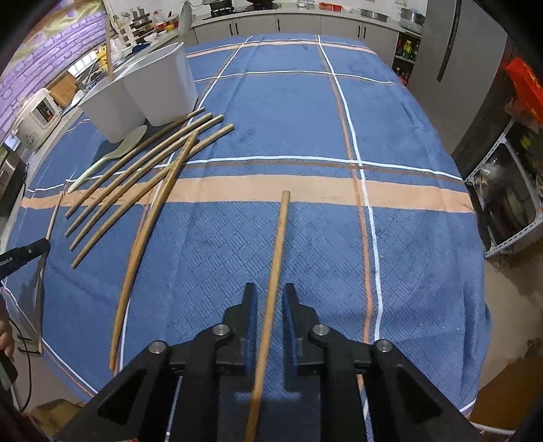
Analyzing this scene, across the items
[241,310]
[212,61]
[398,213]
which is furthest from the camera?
[212,61]

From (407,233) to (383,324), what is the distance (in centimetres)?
7.1

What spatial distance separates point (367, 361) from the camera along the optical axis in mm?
63

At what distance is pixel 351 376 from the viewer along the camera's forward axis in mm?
53

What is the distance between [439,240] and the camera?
12.8cm

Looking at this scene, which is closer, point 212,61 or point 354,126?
point 354,126

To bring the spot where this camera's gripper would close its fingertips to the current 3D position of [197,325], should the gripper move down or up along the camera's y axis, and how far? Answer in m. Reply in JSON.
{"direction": "down", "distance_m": 0.024}

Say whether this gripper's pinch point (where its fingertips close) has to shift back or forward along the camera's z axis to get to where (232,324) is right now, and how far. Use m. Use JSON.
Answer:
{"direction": "back", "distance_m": 0.045}

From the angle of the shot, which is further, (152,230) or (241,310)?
(152,230)

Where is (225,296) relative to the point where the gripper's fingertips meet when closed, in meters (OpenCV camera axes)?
(-0.029, 0.004, 0.003)

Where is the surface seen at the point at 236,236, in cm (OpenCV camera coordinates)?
(-2.3, 0.1, 14.8)

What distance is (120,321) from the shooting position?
128mm

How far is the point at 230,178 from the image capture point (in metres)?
0.170

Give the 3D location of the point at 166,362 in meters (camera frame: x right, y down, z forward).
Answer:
(-0.038, 0.047, 0.060)

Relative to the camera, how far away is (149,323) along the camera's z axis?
12.8 centimetres

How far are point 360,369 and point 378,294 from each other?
2.79 inches

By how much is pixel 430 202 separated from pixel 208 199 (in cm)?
19.4

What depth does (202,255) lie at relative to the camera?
14.5cm

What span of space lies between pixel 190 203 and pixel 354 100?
0.227 metres

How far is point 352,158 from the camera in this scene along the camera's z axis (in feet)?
0.547

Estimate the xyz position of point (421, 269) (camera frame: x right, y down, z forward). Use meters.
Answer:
(0.114, 0.025, 0.123)

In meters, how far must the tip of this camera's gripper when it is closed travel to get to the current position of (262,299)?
0.006

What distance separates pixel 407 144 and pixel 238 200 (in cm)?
18.5

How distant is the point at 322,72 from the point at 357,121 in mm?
140

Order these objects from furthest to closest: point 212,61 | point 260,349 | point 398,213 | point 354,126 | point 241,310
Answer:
point 212,61, point 354,126, point 398,213, point 260,349, point 241,310

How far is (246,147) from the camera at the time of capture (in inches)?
7.22

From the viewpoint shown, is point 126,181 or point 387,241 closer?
point 387,241
